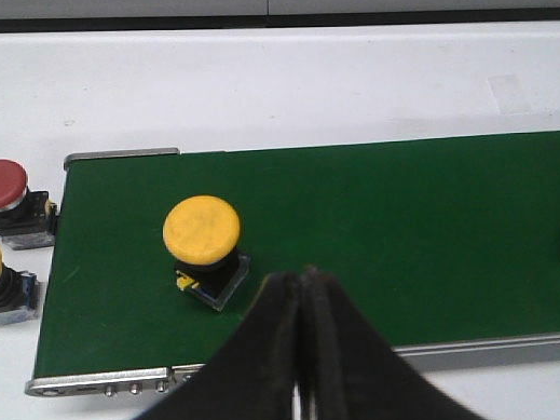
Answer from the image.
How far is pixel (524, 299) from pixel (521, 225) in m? 0.052
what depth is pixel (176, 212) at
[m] 0.292
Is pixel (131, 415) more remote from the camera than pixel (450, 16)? no
